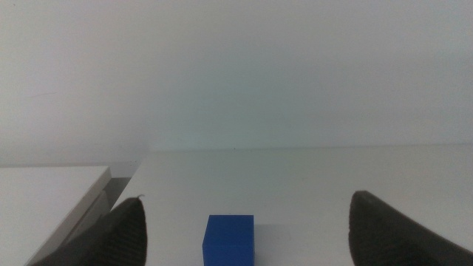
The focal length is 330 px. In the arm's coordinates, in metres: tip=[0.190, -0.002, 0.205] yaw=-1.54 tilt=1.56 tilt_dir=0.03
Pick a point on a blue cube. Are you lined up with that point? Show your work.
Blue cube: at (229, 239)
Where the gripper would land if lowered straight down: below the picture
Offset right in the picture ≈ -0.014 m
Offset up in the picture ≈ 0.181 m
Picture right, in the arm's axes = (cos(yaw), sin(yaw)) = (cos(-1.54), sin(-1.54)) = (0.031, -1.000)
Picture up, in the arm's axes = (-sin(yaw), cos(yaw)) = (1.000, 0.031)
Move = offset right · picture right + offset up · picture up = -0.014 · (0.031, -1.000) + 0.181 · (1.000, 0.031) = (0.181, 0.020) m
Target = tip + move = (0.190, -0.002) + (0.181, 0.020) = (0.371, 0.018) m
Length of the move = √(0.181² + 0.020²) = 0.182 m
Lined up (within 0.02 m)? 0.182 ≥ 0.02, so no
